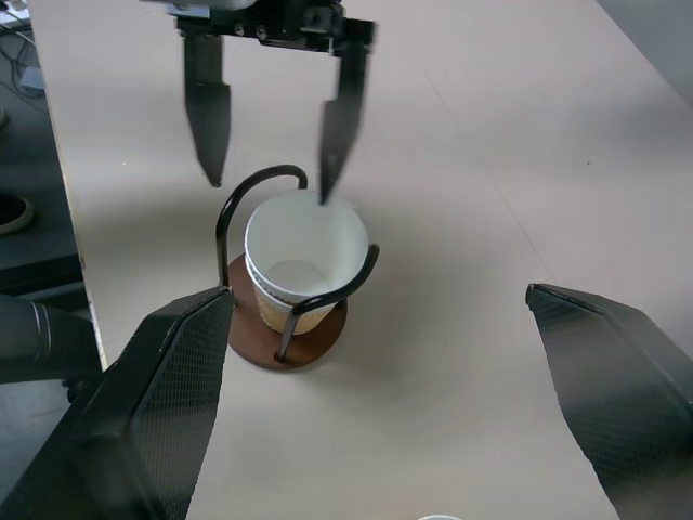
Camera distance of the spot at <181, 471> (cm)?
7.1
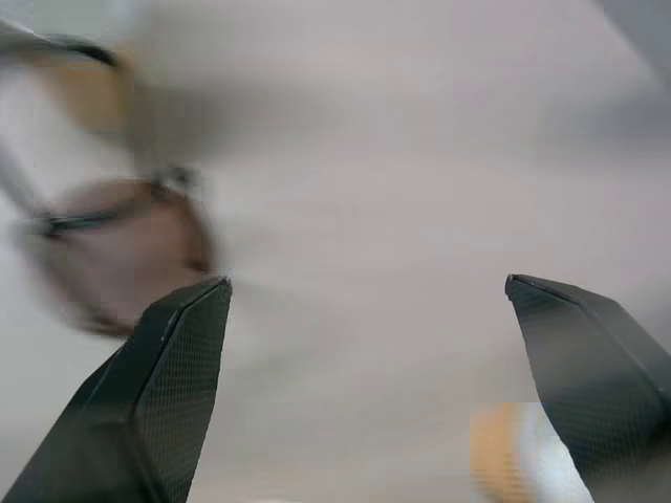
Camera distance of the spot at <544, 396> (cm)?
8.5
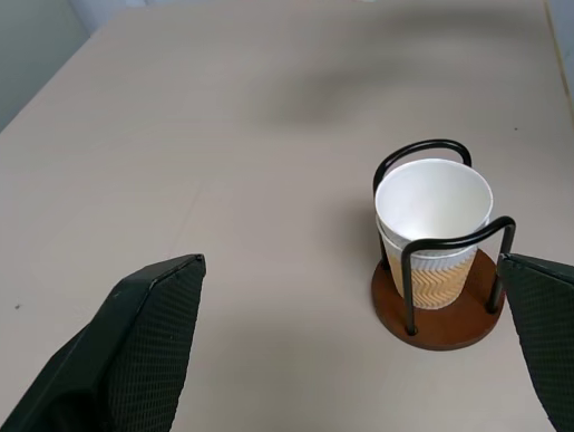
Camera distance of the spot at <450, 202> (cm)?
30.5
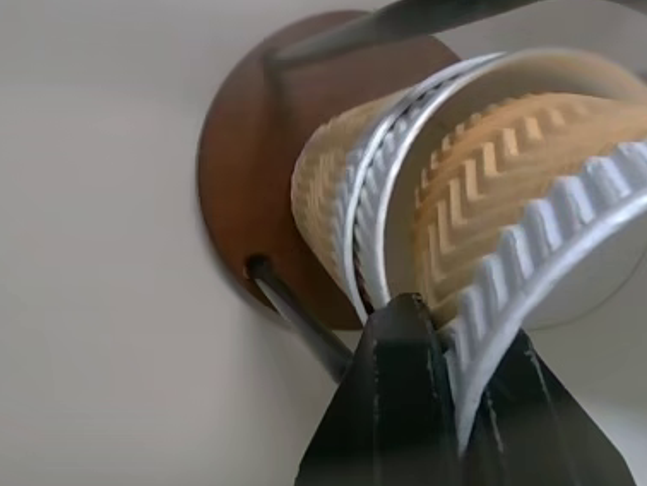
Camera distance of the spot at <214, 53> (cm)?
22.2
